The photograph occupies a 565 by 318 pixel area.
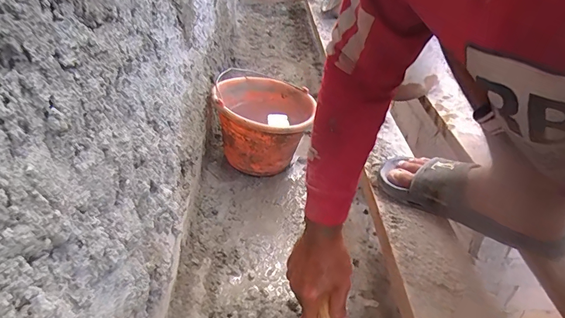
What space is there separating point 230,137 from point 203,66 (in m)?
0.166

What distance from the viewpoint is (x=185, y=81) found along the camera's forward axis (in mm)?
659

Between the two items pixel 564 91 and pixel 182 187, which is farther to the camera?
pixel 182 187

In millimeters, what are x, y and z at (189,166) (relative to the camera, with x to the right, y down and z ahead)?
(-155, 13, 641)

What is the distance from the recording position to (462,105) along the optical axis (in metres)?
0.848

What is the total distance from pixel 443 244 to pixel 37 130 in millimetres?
495

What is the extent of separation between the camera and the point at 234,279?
2.128ft

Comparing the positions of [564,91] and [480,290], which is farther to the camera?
[480,290]

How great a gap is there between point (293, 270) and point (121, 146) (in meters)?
0.285

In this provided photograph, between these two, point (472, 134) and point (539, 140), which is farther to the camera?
point (472, 134)

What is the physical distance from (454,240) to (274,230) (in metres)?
0.332

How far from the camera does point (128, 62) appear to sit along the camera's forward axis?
1.336 ft

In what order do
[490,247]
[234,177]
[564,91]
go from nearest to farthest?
[564,91]
[234,177]
[490,247]

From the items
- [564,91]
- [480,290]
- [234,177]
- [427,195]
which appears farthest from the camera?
[234,177]

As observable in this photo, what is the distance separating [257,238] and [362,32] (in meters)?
0.467

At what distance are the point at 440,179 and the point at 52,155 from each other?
0.504 metres

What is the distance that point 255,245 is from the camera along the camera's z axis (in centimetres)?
71.4

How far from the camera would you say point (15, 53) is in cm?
23.6

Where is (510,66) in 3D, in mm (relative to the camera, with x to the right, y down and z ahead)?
(129, -52, 218)

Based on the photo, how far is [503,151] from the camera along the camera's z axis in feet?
1.682

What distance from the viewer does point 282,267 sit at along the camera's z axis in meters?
0.667

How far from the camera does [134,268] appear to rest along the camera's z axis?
407mm

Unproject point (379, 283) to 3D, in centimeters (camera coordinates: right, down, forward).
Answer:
(16.8, 21.5, 66.8)
